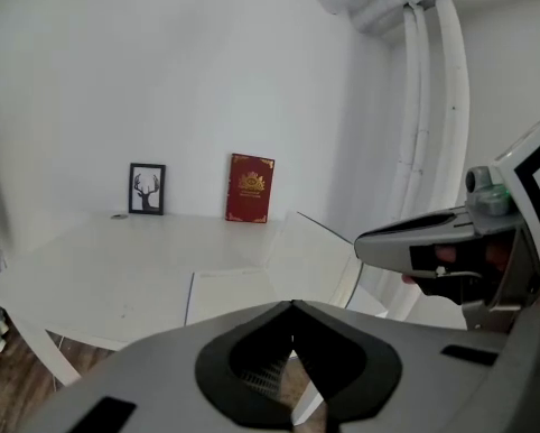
**Question:** At what distance from the camera does the surface at column 173, row 140 appear? (Unit: centimeters) A rough figure will do.
**Answer:** Somewhere near 59 centimeters.

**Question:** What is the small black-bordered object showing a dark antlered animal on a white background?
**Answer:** It is a framed picture of a deer.

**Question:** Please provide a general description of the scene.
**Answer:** A white table stands near a plain white wall, holding a small framed picture, a dark red item with gold decoration and a large open book or folder with blank white pages. White pipes run along the wall on the right, and wooden-looking flooring is visible below. Parts of grey and black gripper equipment occupy the foreground and the right side.

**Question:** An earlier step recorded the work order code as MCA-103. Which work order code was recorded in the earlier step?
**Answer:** MCA-103

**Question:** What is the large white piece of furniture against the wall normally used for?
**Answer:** Supporting objects or working at

